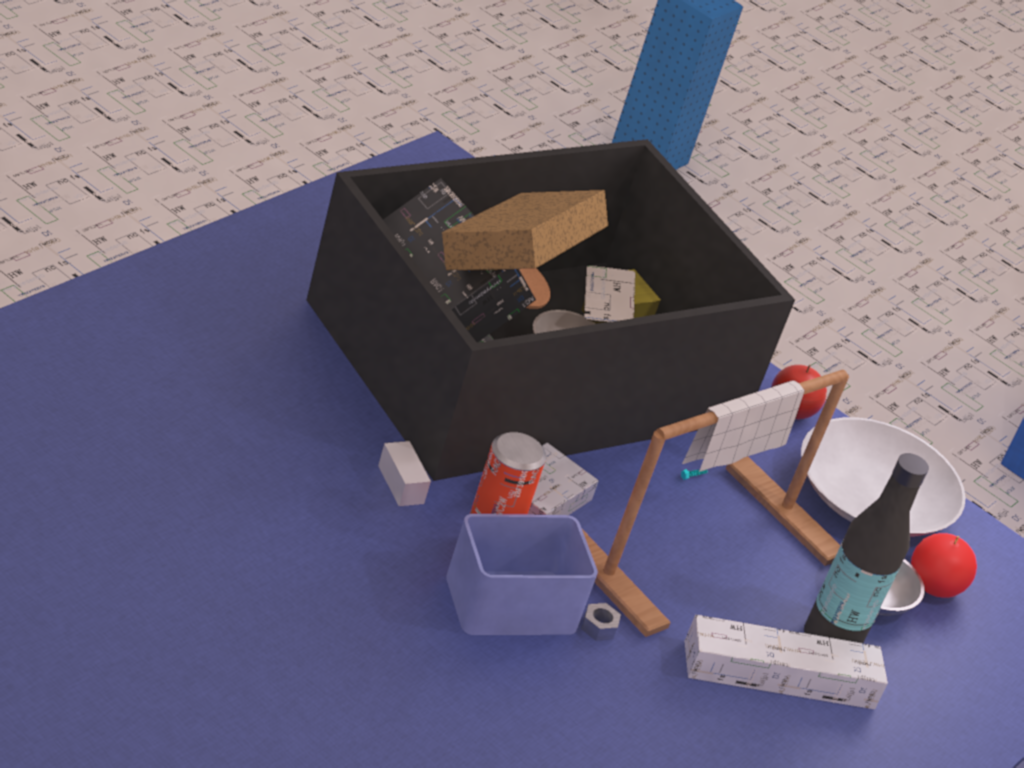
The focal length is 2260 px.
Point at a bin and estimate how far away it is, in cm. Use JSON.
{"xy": [520, 555], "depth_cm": 217.7}
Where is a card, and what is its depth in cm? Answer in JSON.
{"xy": [609, 294], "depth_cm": 250.2}
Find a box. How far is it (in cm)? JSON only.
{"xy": [524, 230], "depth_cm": 221.3}
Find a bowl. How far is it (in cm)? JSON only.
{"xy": [869, 464], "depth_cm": 246.2}
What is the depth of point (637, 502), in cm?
214.7
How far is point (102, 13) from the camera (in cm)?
399.4
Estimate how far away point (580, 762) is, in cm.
201.9
